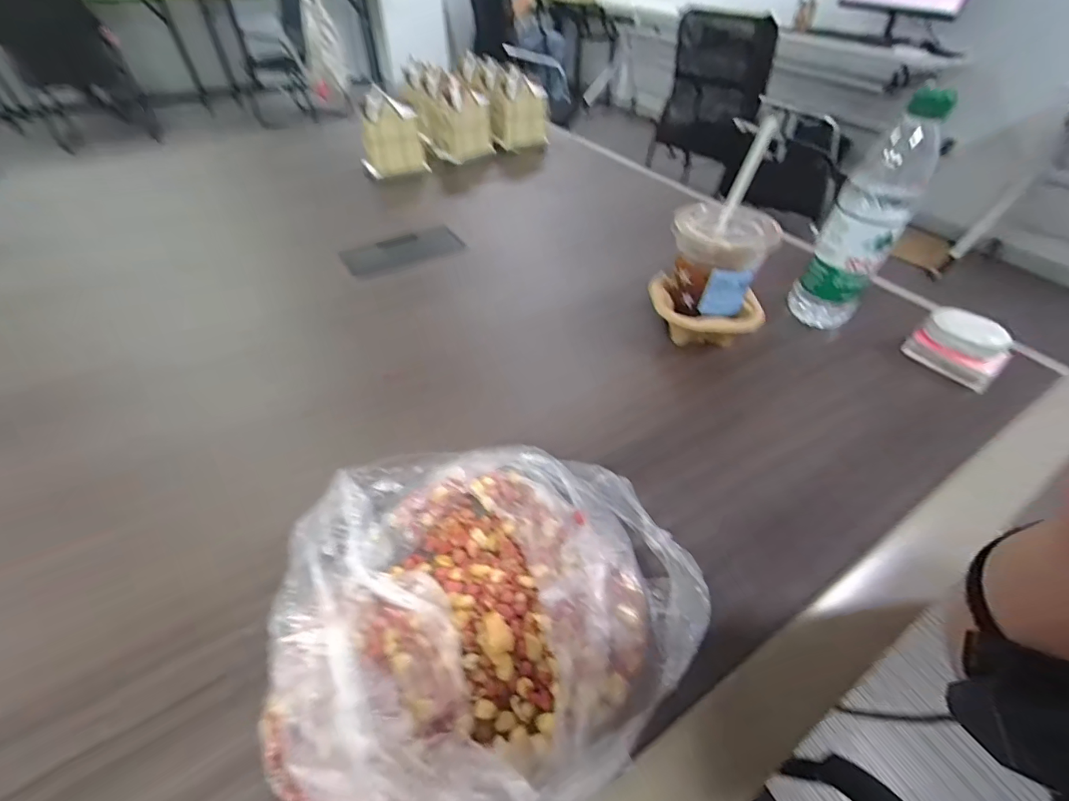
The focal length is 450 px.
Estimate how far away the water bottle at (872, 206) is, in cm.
46.0
